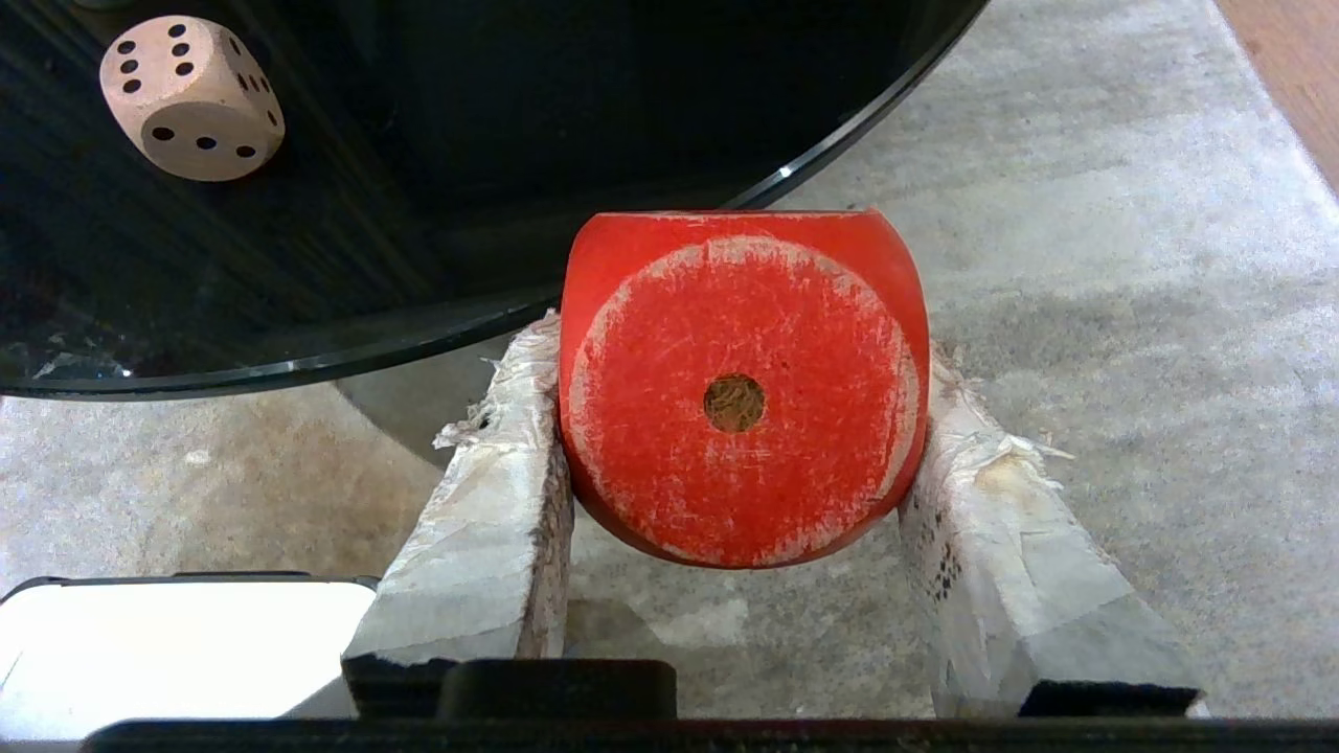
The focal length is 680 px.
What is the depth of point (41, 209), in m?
0.31
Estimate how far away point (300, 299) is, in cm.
28.1
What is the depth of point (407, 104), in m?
0.32
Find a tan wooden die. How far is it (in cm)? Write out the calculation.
Position in the image: (190, 96)
Edge pixels: (130, 140), (253, 58)
Span in pixels = √((253 - 130)² + (140 - 58)²) = 148 px
Real span ≈ 6.2 cm
Depth = focal length · real span / span in pixels = 680 · 6.2 / 148 = 28.5 cm
